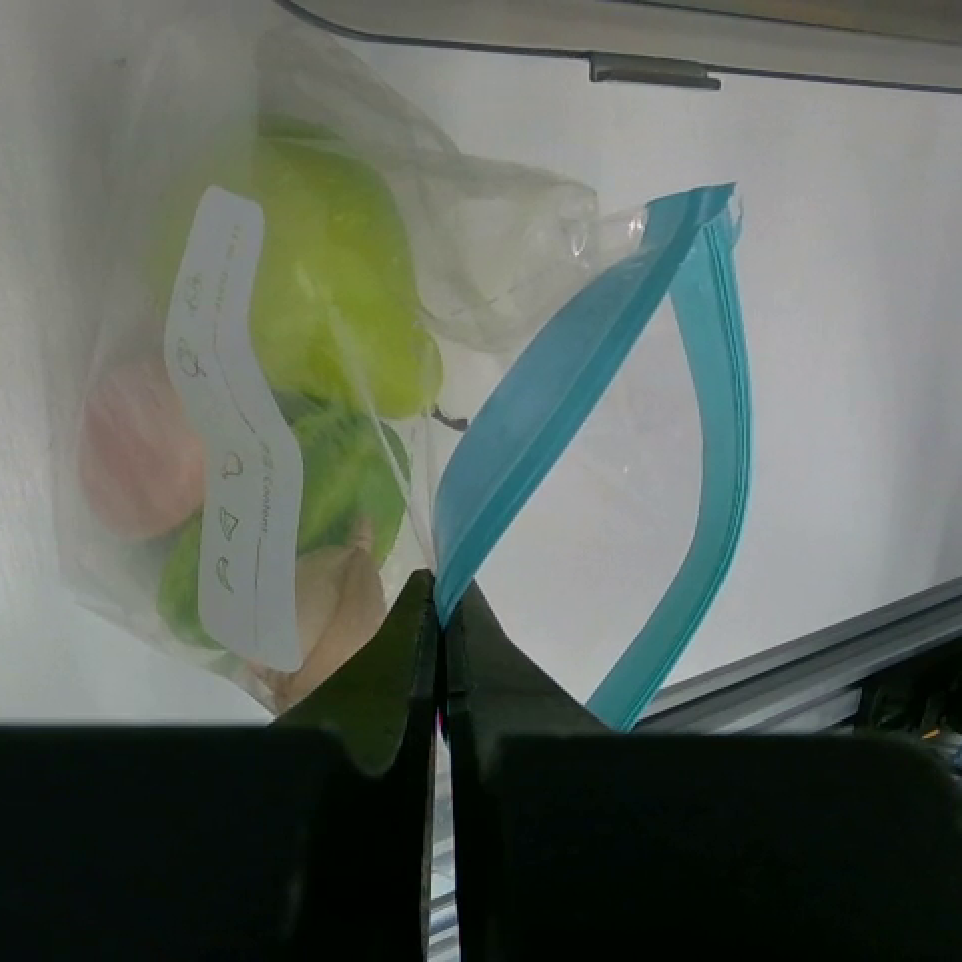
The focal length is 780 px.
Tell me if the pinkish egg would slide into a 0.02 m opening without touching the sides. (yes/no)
no
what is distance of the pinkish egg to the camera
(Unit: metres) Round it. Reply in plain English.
I'd say 0.25 m.
